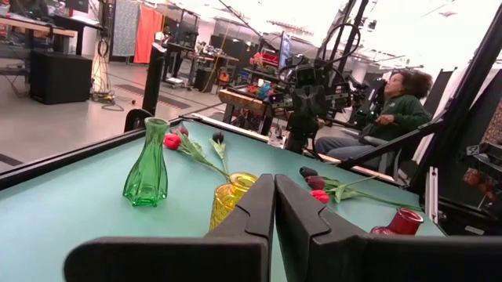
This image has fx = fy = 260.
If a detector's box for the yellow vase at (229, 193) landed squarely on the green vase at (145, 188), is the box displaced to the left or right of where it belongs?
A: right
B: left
B
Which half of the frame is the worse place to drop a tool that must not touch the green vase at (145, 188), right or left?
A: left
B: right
A
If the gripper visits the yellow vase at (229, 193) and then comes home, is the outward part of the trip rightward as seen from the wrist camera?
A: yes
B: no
B
